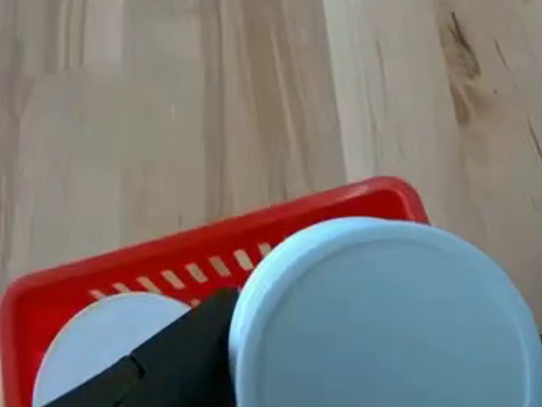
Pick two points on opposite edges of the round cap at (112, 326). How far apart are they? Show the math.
Real span ~ 3.3 cm
Edge pixels: (36, 377), (160, 295)
Span in pixels = sqrt((160 - 36)**2 + (377 - 295)**2) = 149 px
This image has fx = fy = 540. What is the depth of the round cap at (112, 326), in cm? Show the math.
Depth = focal length * real span / span in pixels = 540 * 3.3 / 149 = 12.0 cm
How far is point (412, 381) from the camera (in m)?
0.062
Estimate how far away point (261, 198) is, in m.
0.202
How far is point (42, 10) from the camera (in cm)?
24.0
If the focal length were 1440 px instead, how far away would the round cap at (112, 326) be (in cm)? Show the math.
Depth = focal length * real span / span in pixels = 1440 * 3.3 / 149 = 31.9 cm
